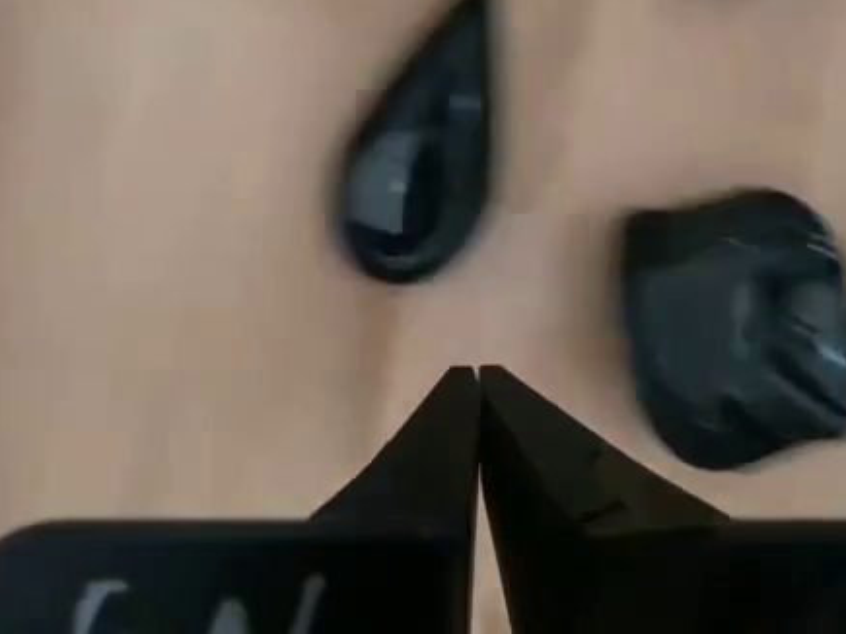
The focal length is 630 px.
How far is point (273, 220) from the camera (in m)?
0.19
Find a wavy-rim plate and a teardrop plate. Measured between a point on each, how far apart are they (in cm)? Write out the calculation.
Wavy-rim plate: pixel (743, 323), depth ≈ 19.6 cm
Teardrop plate: pixel (419, 158), depth ≈ 18.5 cm
Gap across the image ≈ 11.3 cm
Depth gap = 19.6 − 18.5 = 1.1 cm
Total distance = √(gap across the image² + depth gap²) = √(11.3² + 1.1²) = 11.4 cm
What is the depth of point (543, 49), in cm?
20.2
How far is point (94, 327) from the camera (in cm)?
18.1
